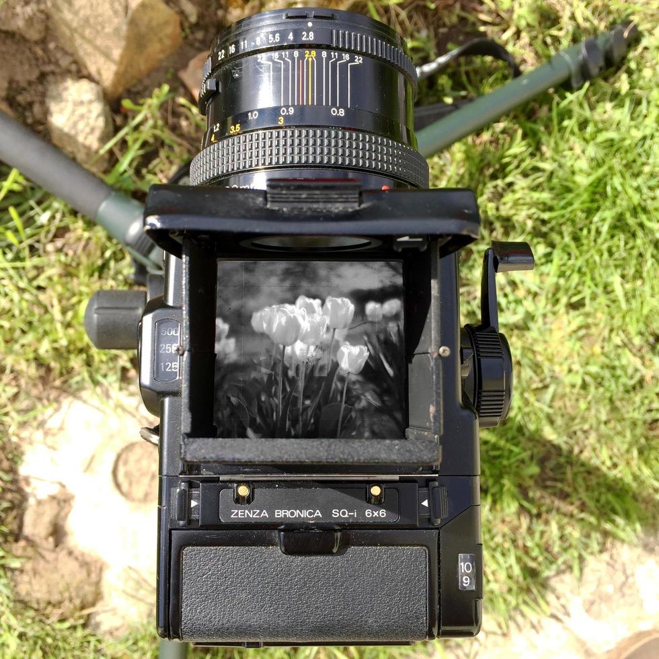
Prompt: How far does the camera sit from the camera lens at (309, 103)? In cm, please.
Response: 30.5 cm

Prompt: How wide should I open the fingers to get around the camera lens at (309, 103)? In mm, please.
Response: 63 mm

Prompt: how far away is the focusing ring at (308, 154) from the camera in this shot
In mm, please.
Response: 301 mm

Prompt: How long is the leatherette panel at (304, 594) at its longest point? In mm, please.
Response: 70 mm

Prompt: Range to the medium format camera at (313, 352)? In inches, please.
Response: 11.8 in

